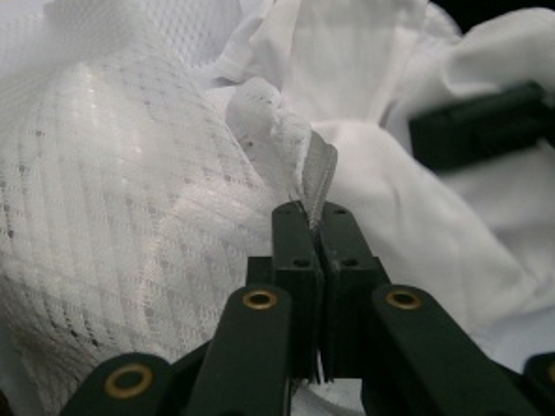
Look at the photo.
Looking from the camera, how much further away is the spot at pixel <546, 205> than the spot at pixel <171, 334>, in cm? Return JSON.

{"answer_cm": 2.8}

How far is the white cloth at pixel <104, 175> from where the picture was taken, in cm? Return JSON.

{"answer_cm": 14.1}

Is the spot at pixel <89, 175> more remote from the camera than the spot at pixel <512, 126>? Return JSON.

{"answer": true}

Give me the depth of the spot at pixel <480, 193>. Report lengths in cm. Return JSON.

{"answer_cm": 14.9}

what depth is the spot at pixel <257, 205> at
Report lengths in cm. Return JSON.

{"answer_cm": 13.8}

